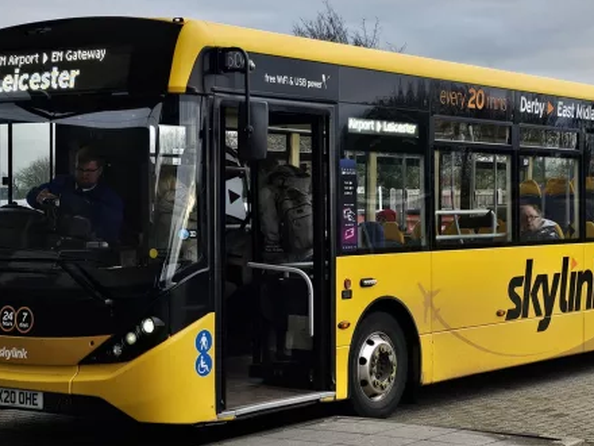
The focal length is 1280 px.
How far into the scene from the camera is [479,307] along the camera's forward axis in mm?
12389

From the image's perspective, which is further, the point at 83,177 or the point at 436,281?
the point at 436,281

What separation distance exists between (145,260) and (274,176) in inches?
79.2

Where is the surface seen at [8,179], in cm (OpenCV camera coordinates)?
(-215, -33, 968)

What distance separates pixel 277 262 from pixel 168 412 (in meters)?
2.04

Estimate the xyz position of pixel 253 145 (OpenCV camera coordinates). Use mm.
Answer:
(-317, -564, 9336)

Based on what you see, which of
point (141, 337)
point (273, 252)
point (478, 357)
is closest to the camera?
point (141, 337)

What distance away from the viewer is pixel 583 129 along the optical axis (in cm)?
1429

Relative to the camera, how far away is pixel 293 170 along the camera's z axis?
35.0ft

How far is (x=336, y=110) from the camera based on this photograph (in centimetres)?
1074

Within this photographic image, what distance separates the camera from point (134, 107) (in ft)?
30.3

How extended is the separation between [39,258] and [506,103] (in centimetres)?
559

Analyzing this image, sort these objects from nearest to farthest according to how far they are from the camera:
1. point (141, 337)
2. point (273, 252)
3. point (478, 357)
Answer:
point (141, 337), point (273, 252), point (478, 357)

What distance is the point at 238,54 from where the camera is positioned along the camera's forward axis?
9.32 metres

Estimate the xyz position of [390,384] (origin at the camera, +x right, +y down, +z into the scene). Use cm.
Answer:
(83, 144, 1132)

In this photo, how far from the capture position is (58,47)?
962 cm

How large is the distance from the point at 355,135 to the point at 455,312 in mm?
2193

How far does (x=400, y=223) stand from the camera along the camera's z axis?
11.4m

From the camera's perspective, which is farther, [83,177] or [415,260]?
[415,260]

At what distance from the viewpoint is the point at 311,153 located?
10.7 meters

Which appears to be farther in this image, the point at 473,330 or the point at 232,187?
the point at 473,330

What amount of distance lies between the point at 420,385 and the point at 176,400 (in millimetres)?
3480

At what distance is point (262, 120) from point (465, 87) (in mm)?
3511
